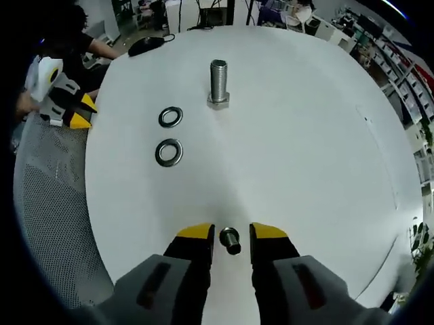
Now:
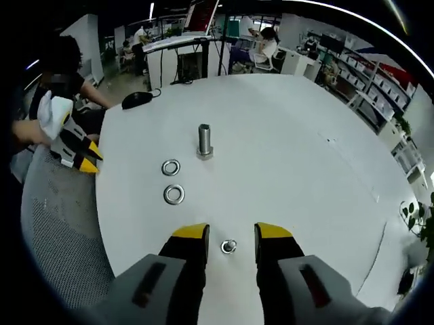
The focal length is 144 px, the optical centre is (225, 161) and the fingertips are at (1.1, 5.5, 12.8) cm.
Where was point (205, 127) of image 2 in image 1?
[220, 63]
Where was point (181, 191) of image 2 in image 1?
[179, 149]
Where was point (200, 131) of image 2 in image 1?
[212, 69]
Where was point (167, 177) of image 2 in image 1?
[164, 129]
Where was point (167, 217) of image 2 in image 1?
[157, 183]
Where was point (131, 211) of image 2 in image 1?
[118, 172]
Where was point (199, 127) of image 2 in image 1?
[211, 63]
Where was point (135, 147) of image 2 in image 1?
[134, 95]
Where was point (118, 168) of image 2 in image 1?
[113, 120]
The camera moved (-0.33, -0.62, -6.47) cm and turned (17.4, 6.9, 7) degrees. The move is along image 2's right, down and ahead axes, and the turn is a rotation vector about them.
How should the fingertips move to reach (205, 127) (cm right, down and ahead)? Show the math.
In image 1: (220, 63)
Lens distortion: too large to triangulate
Depth ≈ 21.9 cm
Right of the camera ≈ -3.2 cm
Down from the camera ≈ -5.4 cm
From the fingertips = (right, down, depth) - fingertips = (-3.2, -5.4, 21.9) - (1.1, 5.5, 12.8) = (-4.3, -10.9, 9.1) cm
If I closed now, would that point be between the fingertips? no
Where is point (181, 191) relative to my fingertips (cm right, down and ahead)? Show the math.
In image 1: (179, 149)
Lens distortion: small
Corrected for the turn = (179, 149) rotated by (-17.4, -6.9, -7) degrees = (159, 201)
Shift in x = 159 - 181 = -22 px
Pixels from centre = 159 - 225 = -66 px
Depth = (focal length · move right - pixels from centre · move ahead) / shift = (144 · (-0.33) - (-66) · (-6.47)) / (-22) = (-47.52 - 427.02) / (-22) = -474.54 / (-22) = 21.6 cm
Right of the camera ≈ -6.9 cm
Down from the camera ≈ 4.7 cm
From the fingertips = (right, down, depth) - fingertips = (-6.9, 4.7, 21.6) - (1.1, 5.5, 12.8) = (-8.0, -0.8, 8.8) cm
If I closed now, would that point be between the fingertips? no
